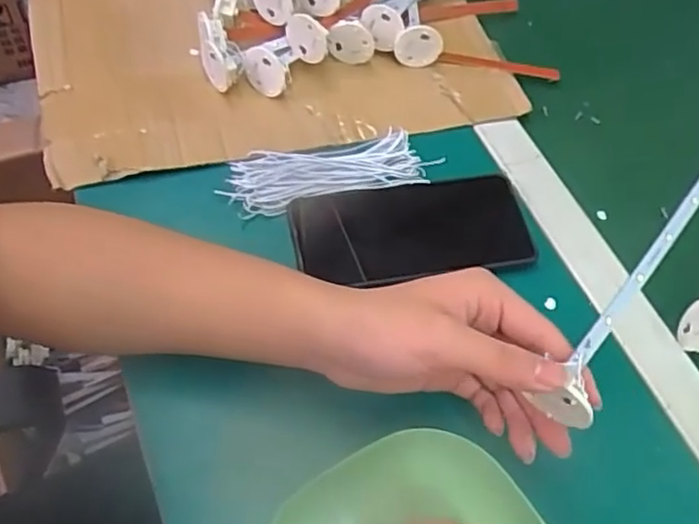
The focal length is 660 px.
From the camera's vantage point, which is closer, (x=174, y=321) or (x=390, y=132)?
(x=174, y=321)

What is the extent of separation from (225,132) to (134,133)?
64mm

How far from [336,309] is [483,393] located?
0.105m

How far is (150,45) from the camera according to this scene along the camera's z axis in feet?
1.746

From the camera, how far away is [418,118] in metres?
0.513

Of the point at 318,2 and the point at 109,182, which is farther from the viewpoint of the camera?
the point at 318,2

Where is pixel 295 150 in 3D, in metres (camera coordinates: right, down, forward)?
(-0.039, -0.081, 0.482)

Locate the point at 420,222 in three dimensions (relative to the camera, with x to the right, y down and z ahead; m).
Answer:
(0.050, -0.027, 0.466)

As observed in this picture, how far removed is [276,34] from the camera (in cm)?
52.2

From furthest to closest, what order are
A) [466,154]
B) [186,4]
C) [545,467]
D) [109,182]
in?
[186,4], [466,154], [109,182], [545,467]

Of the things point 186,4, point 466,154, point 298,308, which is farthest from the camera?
point 186,4

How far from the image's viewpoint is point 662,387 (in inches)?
16.58

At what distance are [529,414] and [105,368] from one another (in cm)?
73.7

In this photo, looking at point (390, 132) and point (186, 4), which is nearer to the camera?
point (390, 132)

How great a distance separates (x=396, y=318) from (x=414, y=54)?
0.296 meters

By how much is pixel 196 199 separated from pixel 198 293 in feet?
0.423

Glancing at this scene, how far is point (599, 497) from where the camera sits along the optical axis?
37.7cm

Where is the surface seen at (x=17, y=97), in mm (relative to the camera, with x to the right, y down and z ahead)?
(-652, -324, 1305)

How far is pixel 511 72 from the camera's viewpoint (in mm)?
554

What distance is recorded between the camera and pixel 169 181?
46.1 centimetres

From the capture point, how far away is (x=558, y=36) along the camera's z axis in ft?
2.157

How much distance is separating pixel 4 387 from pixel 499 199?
1.344 feet

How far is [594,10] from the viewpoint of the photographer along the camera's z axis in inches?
26.17
